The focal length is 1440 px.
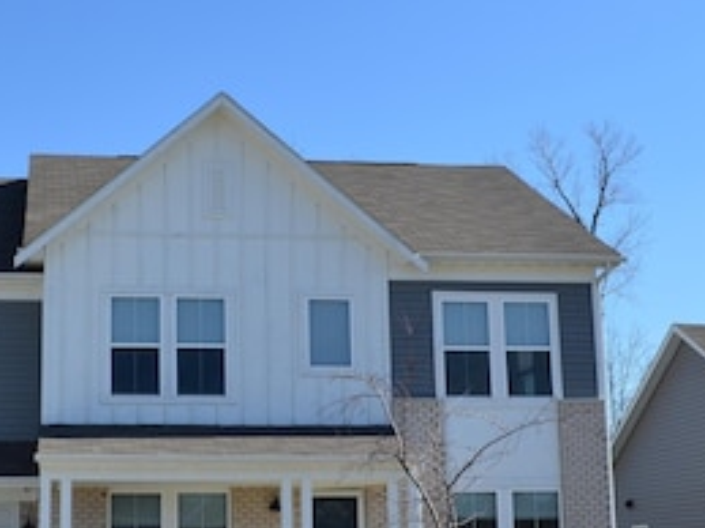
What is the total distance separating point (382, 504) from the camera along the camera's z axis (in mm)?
24221

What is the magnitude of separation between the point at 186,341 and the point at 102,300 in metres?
1.57

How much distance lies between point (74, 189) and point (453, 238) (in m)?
7.13

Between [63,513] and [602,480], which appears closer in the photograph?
[63,513]

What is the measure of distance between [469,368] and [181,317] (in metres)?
5.16

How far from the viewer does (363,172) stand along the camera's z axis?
2964 centimetres

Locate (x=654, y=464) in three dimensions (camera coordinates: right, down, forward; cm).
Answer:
(703, 470, 3459)

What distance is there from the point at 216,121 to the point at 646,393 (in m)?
14.7

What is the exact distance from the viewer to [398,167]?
30.1 meters

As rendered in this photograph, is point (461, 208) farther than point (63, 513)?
Yes

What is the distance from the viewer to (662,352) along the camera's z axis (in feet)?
112

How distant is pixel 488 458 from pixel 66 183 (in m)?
9.43

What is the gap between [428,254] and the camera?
83.1 feet

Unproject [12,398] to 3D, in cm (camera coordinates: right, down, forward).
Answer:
(-576, 229, 2401)

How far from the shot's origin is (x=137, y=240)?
24.2 m

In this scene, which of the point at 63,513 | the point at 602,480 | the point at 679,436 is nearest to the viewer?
the point at 63,513

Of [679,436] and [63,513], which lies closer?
[63,513]

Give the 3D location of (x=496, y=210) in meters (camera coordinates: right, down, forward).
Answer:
(2.71, -1.00, 27.80)

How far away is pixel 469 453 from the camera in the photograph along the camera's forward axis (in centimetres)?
2506

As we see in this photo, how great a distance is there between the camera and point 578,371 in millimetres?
25870

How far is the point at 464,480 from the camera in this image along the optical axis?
2497 centimetres

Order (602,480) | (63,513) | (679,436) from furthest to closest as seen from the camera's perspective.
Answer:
(679,436), (602,480), (63,513)

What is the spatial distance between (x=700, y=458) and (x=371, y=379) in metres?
11.7
